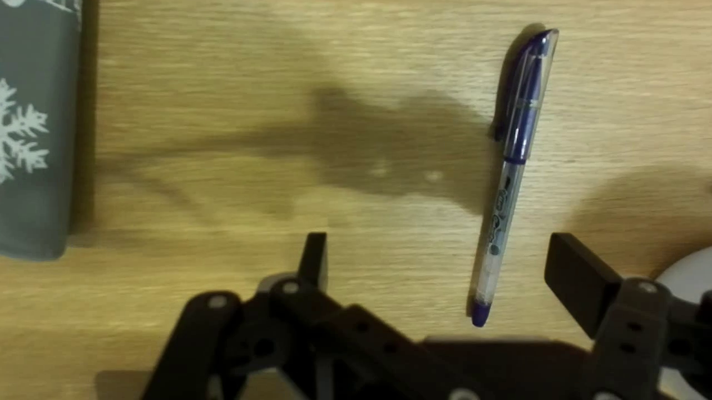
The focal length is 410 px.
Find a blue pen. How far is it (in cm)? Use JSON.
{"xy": [522, 133], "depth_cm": 17.2}
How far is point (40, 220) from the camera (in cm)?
16.5
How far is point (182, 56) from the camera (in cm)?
16.2
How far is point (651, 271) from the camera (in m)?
0.216
